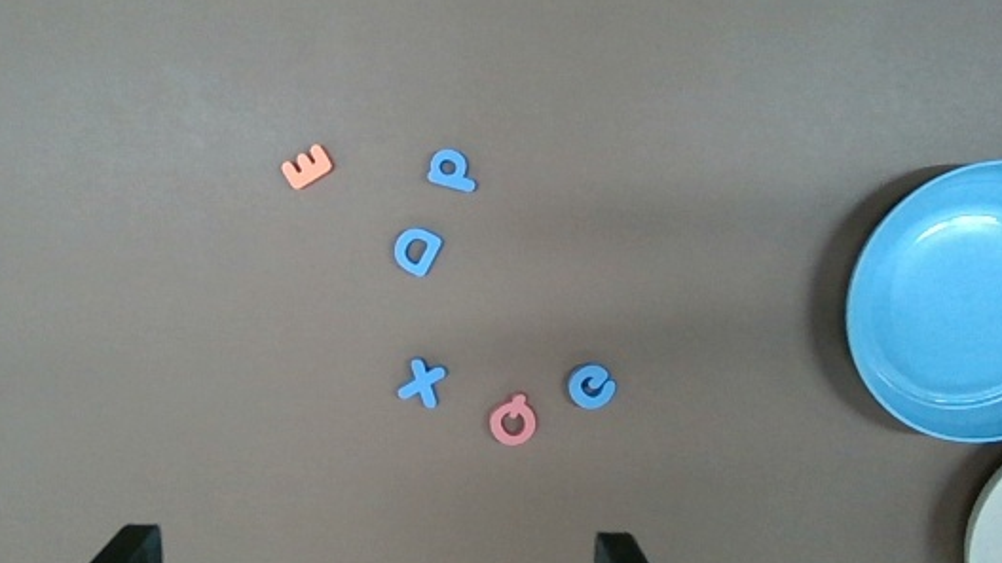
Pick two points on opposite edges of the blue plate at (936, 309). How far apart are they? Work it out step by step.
True size ≈ 18.1 cm
Opposite edges: (936, 179), (936, 435)
Apparent size = 435 - 179 = 256 px
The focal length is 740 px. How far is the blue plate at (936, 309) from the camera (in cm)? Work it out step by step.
Depth = focal length * true size / apparent size = 740 * 18.1 / 256 = 52.3 cm
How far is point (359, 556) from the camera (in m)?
0.563
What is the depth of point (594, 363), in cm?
53.7
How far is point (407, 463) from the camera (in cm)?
55.1
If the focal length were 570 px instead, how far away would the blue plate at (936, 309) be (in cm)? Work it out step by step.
Depth = focal length * true size / apparent size = 570 * 18.1 / 256 = 40.3 cm
